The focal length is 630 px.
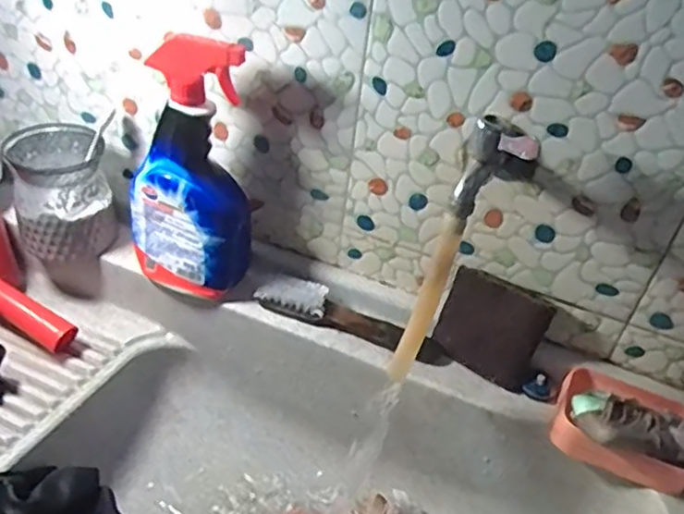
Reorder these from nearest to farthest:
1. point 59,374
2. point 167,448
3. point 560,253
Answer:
point 560,253 → point 59,374 → point 167,448

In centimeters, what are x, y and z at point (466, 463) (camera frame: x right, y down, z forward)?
(13.1, 21.7, 66.1)

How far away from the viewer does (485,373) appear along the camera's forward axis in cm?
63.6

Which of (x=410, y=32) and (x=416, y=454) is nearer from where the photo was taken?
(x=410, y=32)

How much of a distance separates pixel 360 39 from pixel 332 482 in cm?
48.2

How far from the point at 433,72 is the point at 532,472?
411 millimetres

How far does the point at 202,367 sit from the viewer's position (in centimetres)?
74.0

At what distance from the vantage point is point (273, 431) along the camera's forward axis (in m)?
0.74

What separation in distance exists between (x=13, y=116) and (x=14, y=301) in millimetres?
256

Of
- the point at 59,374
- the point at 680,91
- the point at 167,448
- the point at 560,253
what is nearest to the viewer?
the point at 680,91

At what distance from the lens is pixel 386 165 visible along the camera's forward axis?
61.0 cm

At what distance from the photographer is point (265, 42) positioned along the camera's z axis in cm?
58.8

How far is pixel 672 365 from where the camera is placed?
61.1 centimetres

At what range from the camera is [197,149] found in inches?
24.03

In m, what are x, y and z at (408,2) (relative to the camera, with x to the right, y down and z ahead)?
(0.054, -0.209, 0.517)

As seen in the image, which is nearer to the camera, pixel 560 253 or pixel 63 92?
pixel 560 253

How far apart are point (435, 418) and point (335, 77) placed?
1.166ft

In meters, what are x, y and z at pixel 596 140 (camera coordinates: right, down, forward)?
(0.210, -0.096, 0.520)

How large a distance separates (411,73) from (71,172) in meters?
0.36

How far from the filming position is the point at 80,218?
688 mm

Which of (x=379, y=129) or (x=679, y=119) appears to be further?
(x=379, y=129)

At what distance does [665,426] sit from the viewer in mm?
556

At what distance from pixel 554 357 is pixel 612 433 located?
0.12m
